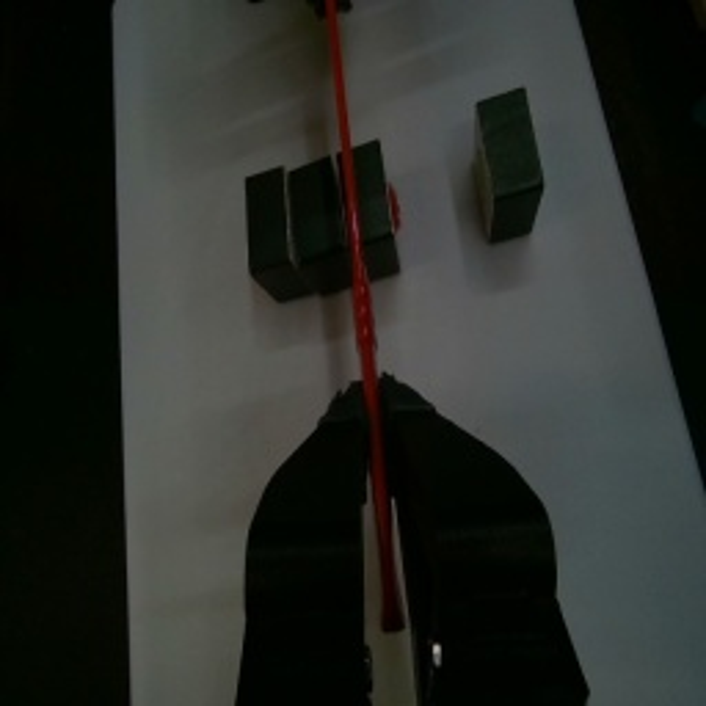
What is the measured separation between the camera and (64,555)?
0.252 meters

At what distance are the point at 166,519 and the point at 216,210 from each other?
5.67 inches

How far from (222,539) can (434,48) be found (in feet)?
0.821

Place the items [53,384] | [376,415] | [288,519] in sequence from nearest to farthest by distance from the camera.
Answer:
[288,519] → [376,415] → [53,384]

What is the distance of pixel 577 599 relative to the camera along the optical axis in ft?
0.636

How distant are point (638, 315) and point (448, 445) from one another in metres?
0.169

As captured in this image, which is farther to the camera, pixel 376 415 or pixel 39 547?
pixel 39 547

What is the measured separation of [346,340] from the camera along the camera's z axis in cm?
24.1

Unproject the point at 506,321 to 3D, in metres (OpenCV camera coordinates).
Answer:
(0.078, -0.012, 0.225)

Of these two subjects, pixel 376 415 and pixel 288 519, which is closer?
pixel 288 519

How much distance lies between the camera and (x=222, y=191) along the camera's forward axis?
279 millimetres

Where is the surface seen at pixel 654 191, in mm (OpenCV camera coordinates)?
(154, -61, 220)

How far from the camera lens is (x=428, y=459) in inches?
3.59

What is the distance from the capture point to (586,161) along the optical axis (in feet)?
0.761

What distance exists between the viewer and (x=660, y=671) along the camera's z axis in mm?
182

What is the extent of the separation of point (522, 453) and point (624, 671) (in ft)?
0.259

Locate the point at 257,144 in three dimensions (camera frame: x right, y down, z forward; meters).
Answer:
(-0.063, -0.100, 0.280)

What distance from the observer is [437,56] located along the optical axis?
26.4 centimetres

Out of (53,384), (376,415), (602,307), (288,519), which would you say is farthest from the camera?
(53,384)

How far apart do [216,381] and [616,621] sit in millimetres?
220

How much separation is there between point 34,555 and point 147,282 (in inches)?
5.49

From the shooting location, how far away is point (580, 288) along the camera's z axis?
22.0 centimetres
